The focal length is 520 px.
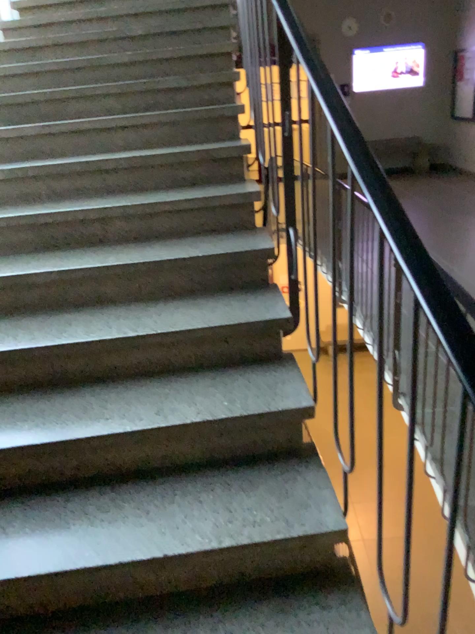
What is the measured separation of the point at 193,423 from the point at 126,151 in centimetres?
158

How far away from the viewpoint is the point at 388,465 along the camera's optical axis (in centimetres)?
108

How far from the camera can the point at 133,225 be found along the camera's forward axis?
2.18 m

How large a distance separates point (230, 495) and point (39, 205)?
158cm

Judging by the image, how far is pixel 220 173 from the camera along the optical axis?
96.0 inches

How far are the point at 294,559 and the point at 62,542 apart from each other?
588 mm

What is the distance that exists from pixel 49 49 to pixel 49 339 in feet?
7.70

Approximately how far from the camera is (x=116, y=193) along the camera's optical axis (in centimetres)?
237

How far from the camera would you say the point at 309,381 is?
64.3 inches

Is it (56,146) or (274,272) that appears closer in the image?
(274,272)

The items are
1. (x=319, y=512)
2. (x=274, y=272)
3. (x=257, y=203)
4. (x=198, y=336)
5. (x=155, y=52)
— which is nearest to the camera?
(x=319, y=512)

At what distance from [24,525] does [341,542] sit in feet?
2.71

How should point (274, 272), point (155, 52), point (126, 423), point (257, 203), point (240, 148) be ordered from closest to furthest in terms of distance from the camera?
point (126, 423) < point (274, 272) < point (257, 203) < point (240, 148) < point (155, 52)

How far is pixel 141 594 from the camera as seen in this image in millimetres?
1306

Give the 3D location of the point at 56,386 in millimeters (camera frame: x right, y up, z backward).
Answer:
(-597, -253, -1741)

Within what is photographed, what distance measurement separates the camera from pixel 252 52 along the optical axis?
219cm

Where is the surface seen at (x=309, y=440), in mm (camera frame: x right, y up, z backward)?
(220, -394, -1581)

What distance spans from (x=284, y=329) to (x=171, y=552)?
0.78 m

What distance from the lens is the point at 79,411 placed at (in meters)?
1.58

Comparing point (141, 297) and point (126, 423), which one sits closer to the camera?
point (126, 423)

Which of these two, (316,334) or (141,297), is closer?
(316,334)

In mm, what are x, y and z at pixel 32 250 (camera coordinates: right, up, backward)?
(-839, 246, -2150)

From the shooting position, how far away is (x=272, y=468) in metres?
1.51
